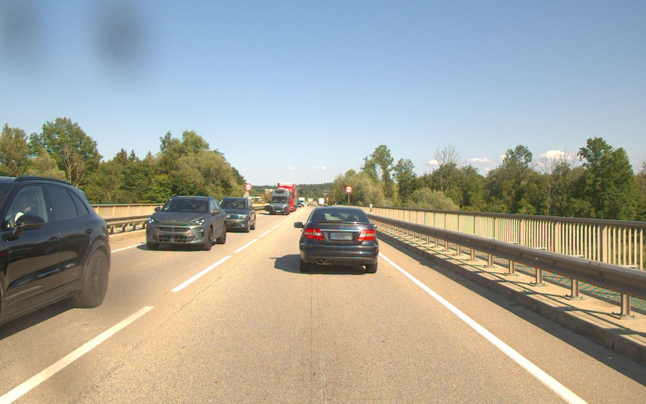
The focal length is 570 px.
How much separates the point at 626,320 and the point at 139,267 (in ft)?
32.9

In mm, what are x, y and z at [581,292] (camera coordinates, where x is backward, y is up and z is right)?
(-8269, -1250, 3765)

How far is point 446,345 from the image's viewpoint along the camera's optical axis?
20.9 ft

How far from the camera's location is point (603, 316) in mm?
7152

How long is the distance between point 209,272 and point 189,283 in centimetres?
173

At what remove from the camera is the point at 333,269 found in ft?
37.7

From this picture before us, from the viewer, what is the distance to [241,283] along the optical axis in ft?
35.2

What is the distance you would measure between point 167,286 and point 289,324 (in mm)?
3881

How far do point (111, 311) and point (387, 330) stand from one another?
3.90m

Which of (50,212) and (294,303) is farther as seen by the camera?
(294,303)

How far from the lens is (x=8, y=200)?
21.9 feet

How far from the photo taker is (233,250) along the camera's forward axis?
18.0m

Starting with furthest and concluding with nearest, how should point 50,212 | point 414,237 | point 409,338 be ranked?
1. point 414,237
2. point 50,212
3. point 409,338

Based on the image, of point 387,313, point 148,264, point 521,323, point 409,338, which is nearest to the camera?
point 409,338

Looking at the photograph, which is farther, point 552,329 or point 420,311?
point 420,311

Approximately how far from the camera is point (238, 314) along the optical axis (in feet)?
25.7

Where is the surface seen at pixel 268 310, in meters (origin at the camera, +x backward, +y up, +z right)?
(-8.09, -1.47, -0.77)

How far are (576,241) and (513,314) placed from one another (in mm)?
3355

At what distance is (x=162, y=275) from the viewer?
11757mm

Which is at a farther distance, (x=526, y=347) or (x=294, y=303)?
(x=294, y=303)

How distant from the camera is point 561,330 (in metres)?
7.16

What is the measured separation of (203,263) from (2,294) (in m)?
8.60

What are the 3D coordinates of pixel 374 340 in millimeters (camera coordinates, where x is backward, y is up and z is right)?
(-6475, -1500, 581)
